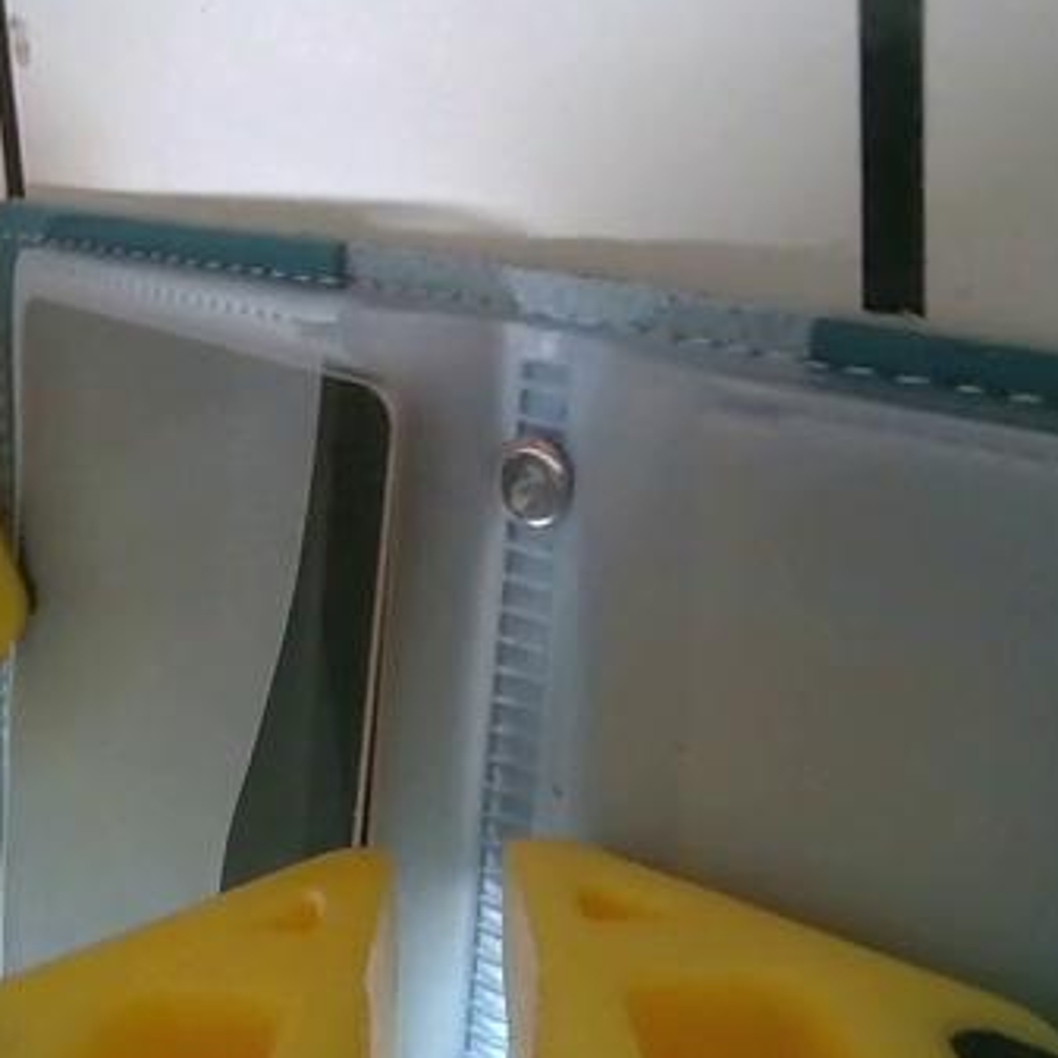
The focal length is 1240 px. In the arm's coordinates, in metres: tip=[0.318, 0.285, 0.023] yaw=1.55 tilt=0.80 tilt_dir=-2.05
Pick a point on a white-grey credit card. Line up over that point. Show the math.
White-grey credit card: pixel (177, 598)
Where the gripper would land: (516, 874)
Error right in the picture ≈ -0.043 m
Error up in the picture ≈ 0.015 m
Picture right, in the arm's axes = (cos(yaw), sin(yaw)) = (cos(1.55), sin(1.55)) = (0.021, 1.000)
Picture up, in the arm's axes = (-sin(yaw), cos(yaw)) = (-1.000, 0.021)
Move = error right × picture right + error up × picture up = -0.043 × (0.021, 1.000) + 0.015 × (-1.000, 0.021) = (-0.016, -0.043) m
Goal = tip + move = (0.318, 0.285) + (-0.016, -0.043) = (0.302, 0.242) m
Distance to move = √((-0.016)² + (-0.043)²) = 0.046 m
Lined up before moving (within 0.02 m)? 0.046 ≥ 0.02, so no
